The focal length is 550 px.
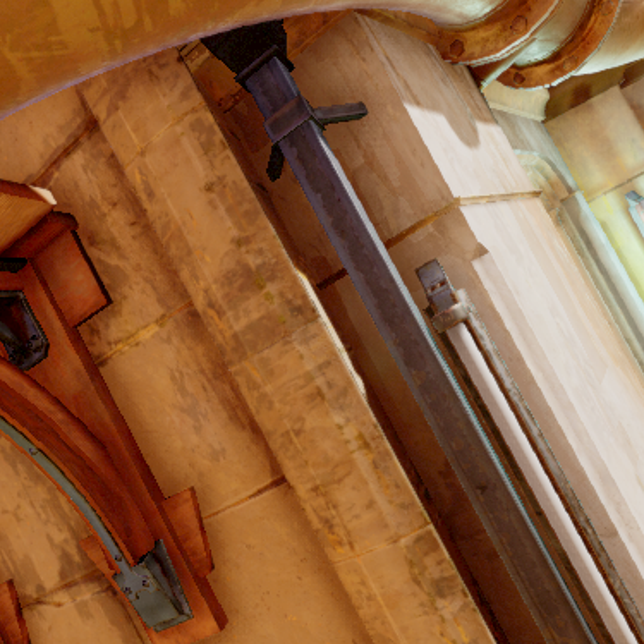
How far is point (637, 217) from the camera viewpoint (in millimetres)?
4574

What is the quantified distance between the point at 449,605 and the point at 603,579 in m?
0.51

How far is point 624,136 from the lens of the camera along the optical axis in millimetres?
4721

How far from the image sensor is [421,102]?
207cm

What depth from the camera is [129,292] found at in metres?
1.96

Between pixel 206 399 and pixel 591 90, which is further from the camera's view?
pixel 591 90

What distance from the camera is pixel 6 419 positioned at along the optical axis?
1728 millimetres

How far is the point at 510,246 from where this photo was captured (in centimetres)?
208

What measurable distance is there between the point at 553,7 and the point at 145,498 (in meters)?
2.39

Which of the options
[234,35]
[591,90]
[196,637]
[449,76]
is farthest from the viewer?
[591,90]

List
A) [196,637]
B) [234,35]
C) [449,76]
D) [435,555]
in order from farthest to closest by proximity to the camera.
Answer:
[449,76]
[196,637]
[234,35]
[435,555]

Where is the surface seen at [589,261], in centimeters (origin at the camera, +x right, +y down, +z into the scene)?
(205, -43, 438)

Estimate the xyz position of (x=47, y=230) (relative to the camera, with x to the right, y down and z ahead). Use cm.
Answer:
(-95, -30, 191)

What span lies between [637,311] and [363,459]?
3600 mm

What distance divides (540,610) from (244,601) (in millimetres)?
992

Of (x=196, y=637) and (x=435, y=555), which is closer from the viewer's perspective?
(x=435, y=555)

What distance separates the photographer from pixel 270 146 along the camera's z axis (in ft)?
6.78

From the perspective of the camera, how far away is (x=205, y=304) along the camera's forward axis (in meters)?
1.77

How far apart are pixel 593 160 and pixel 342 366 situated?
156 inches

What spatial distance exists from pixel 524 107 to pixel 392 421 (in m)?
3.18

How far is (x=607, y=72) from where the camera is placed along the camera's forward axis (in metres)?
4.69

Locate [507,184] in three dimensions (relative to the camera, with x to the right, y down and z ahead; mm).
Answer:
(764, -551, 2394)
